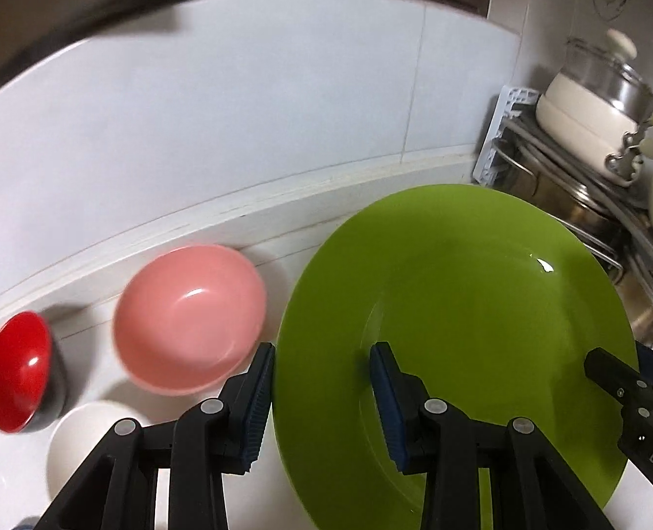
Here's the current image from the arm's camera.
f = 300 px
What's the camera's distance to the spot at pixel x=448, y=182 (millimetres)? 368 mm.
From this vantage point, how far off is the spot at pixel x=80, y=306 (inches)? 9.3 in.
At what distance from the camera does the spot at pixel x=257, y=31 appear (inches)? 6.4 in.
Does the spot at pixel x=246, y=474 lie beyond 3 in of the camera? Yep.
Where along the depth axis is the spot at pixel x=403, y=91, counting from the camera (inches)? 10.0 in.
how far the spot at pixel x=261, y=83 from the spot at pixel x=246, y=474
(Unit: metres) 0.286 m.
